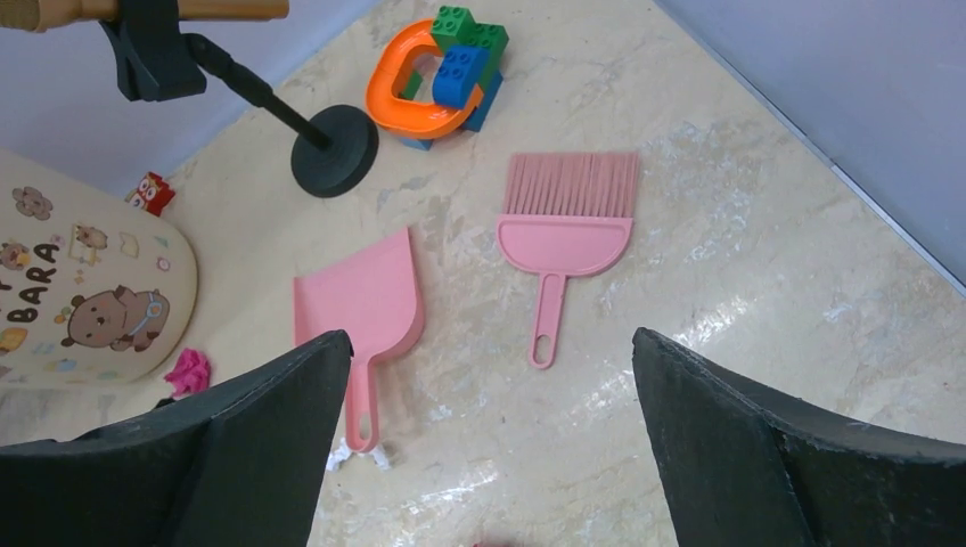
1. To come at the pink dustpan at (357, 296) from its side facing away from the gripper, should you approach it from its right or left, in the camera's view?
left
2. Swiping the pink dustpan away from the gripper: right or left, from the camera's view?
left
